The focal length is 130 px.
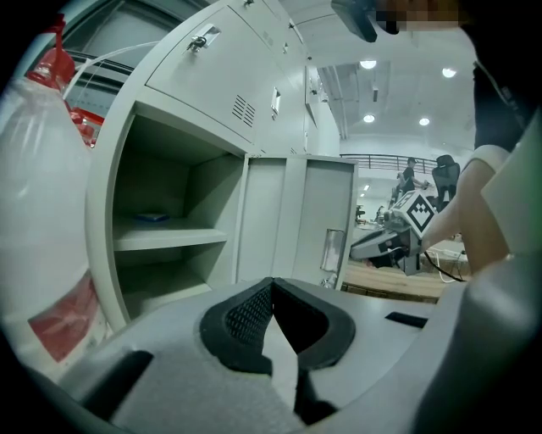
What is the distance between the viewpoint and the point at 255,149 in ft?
1.02

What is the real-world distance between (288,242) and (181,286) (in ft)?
1.31

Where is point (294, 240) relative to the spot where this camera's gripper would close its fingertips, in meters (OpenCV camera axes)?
(0.041, 0.001, 0.152)

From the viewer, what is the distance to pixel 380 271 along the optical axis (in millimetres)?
547

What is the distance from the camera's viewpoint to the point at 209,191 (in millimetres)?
404

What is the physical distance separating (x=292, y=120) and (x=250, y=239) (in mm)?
506

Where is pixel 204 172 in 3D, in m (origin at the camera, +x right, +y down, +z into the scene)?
(-0.248, -0.157, 0.434)

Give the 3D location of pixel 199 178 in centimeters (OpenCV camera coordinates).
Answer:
(-28.1, -14.1, 45.4)

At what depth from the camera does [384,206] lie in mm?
4655

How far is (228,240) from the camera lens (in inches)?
13.33

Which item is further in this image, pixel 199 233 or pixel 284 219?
pixel 199 233

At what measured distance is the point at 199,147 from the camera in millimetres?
303

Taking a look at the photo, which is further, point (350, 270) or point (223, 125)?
point (350, 270)

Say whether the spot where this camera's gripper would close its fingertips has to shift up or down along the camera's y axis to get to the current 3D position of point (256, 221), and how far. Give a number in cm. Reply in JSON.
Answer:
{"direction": "up", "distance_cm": 3.6}

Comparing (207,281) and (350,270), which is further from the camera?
(350,270)

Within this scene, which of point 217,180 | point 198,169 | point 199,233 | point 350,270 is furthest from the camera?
point 350,270

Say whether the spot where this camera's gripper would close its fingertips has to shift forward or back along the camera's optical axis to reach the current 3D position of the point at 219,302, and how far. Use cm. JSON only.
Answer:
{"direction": "back", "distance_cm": 4.5}

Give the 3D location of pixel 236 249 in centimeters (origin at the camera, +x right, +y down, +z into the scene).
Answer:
(-8.5, 8.8, 30.7)

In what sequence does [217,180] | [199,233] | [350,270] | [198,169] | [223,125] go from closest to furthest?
[223,125]
[199,233]
[217,180]
[198,169]
[350,270]

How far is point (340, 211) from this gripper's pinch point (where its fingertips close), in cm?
18.9

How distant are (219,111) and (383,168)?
7205 millimetres

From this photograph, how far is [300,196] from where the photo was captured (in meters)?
0.26

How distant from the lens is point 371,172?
499.0 cm

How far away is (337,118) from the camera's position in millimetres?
4503

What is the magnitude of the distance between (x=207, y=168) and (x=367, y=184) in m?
6.86

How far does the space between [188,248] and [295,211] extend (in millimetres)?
473

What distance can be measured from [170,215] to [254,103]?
53.6 cm
